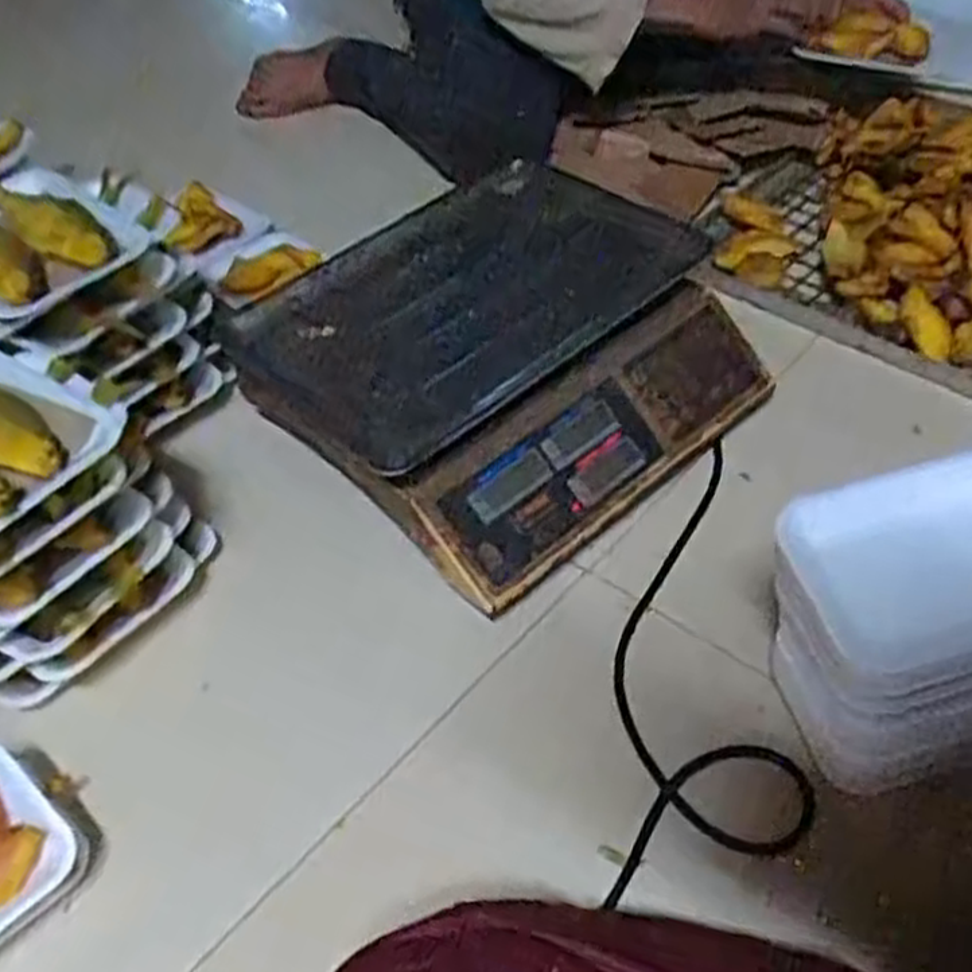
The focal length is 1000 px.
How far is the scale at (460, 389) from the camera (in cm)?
82.2
